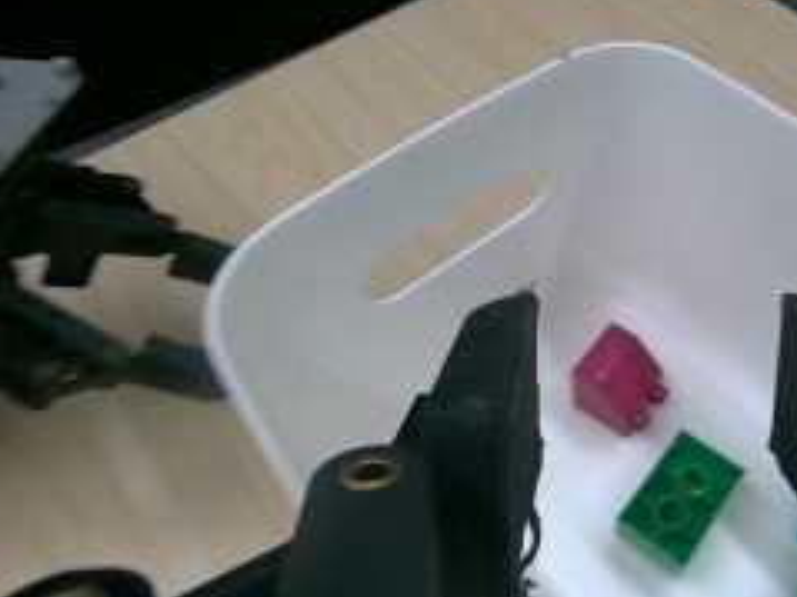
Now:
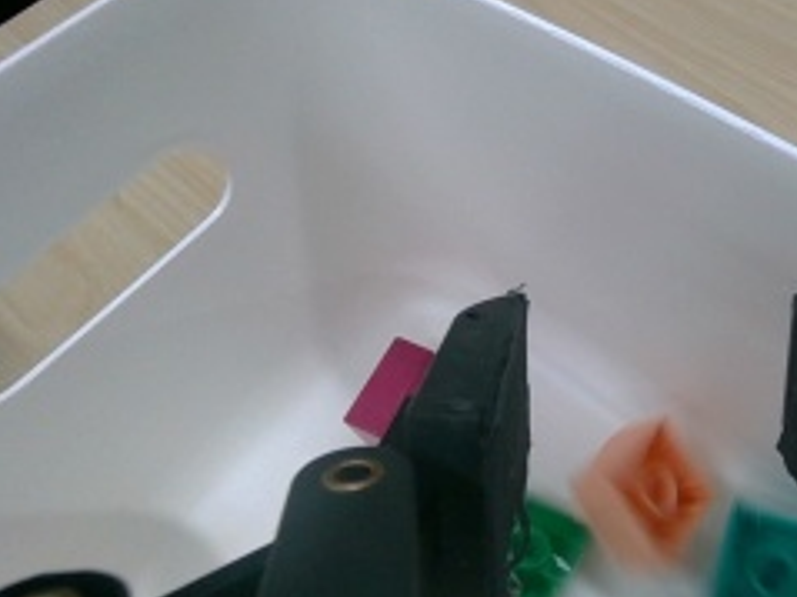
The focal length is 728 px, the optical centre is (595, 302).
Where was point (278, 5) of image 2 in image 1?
[621, 86]
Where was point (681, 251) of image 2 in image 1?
out of view
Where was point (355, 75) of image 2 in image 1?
[648, 136]
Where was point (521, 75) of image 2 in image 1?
[780, 156]
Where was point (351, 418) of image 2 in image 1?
[578, 371]
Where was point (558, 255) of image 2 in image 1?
[750, 281]
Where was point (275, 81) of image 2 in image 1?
[596, 131]
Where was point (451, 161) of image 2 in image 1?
[691, 204]
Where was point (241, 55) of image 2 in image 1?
[588, 112]
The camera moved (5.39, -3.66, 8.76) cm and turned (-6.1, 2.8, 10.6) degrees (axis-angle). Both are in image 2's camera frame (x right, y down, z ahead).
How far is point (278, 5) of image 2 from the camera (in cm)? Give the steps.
Same point in image 1: (621, 86)
Lens distortion: small
With the camera's turn undone = (621, 86) rotated by (6.1, -2.8, -10.6) degrees = (537, 1)
Shift in x = 537 - 278 = 259 px
Pixels from centre = 537 - 595 = -58 px
Depth = (focal length · move right - pixels from centre · move ahead) / shift = (728 · 5.39 - (-58) · 8.76) / 259 = (3923.92 - (-508.08)) / 259 = 4432 / 259 = 17.1 cm
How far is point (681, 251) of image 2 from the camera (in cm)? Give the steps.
Same point in image 1: out of view, so can't triangulate
Depth ≈ 16.7 cm
